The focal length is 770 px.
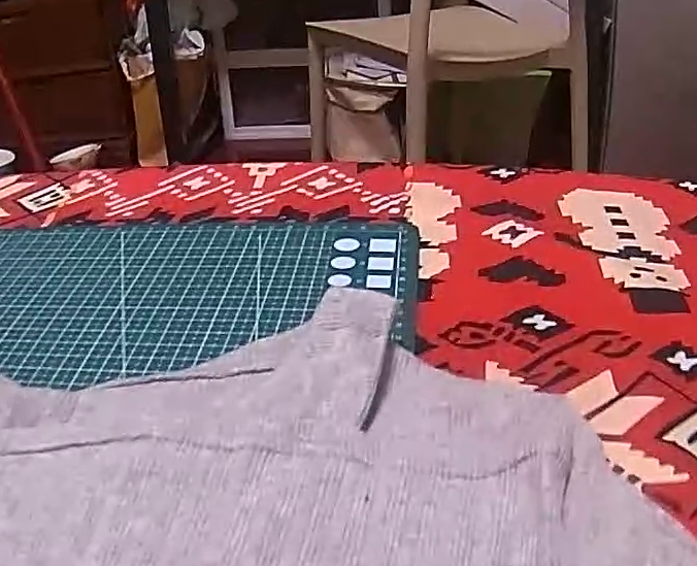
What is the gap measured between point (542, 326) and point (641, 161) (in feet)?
4.662

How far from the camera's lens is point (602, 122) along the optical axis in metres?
1.589

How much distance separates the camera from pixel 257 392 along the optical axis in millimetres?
282

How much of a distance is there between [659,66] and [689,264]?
50.71 inches

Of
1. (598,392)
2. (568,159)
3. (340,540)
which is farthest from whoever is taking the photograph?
(568,159)

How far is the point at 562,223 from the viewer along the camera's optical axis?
431 mm

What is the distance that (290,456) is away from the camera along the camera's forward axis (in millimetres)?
258

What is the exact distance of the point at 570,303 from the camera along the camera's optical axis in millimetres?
355

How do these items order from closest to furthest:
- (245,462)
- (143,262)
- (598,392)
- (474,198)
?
(245,462) < (598,392) < (143,262) < (474,198)

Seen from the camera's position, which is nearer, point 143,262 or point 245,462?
point 245,462

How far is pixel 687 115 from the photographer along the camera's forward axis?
5.052ft

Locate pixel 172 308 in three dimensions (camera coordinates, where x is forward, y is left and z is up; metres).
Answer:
(0.355, 0.082, -0.011)

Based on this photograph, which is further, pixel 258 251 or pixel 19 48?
pixel 19 48

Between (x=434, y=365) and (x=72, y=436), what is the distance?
14.7 cm

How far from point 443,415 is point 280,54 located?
5.761ft

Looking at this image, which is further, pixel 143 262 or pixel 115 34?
pixel 115 34

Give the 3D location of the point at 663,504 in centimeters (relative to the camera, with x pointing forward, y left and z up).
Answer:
(24.2, -11.1, -7.1)

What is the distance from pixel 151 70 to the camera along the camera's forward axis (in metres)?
1.726

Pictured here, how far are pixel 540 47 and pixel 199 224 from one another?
894mm

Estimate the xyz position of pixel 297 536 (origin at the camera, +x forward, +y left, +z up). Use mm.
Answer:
(229, 15, -78)

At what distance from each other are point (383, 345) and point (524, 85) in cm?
139.1

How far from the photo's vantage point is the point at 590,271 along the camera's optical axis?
38.0cm

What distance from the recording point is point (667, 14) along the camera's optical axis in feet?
4.712
